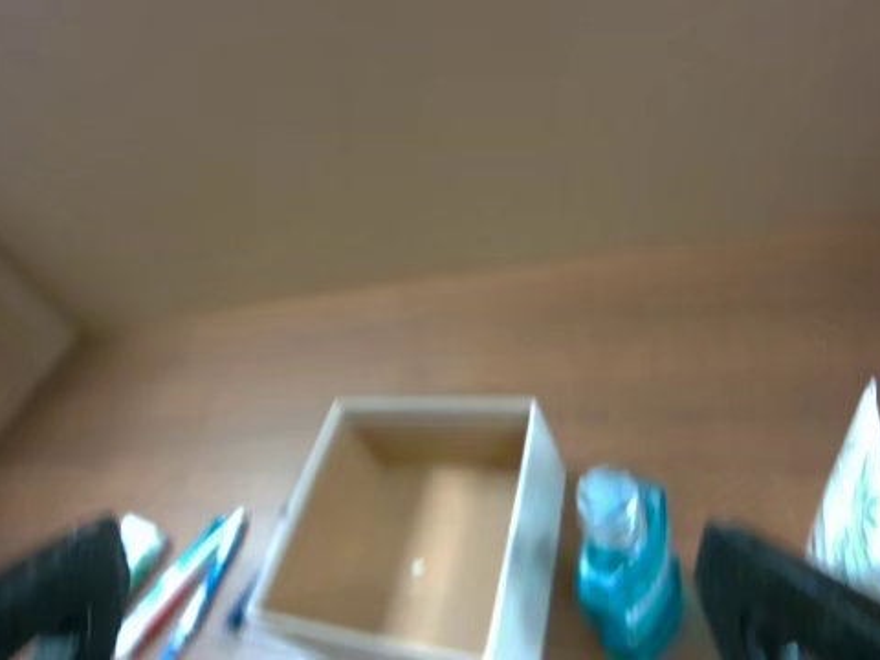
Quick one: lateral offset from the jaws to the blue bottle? I'd say 10.9 centimeters to the right.
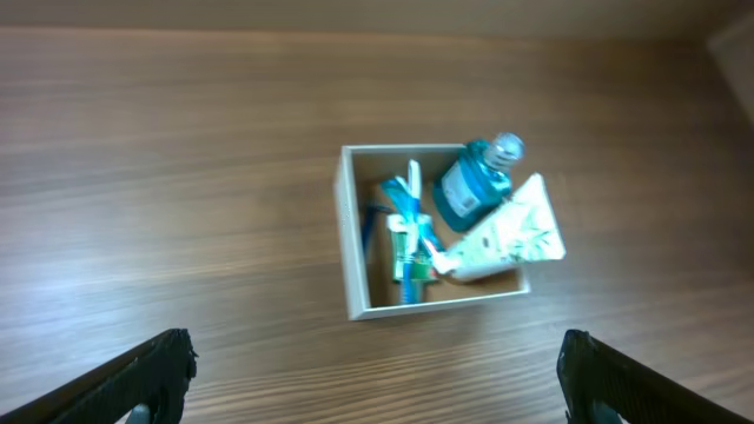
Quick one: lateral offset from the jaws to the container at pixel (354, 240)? I'd say 2.5 centimeters to the left.
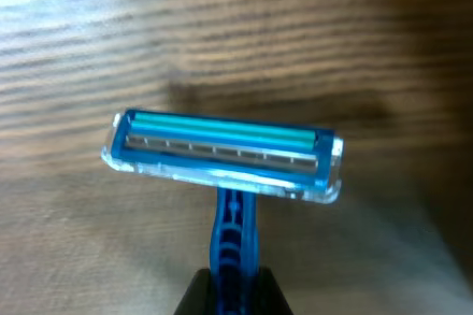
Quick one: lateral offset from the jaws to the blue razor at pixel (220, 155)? I'd say 0.2 centimeters to the left.
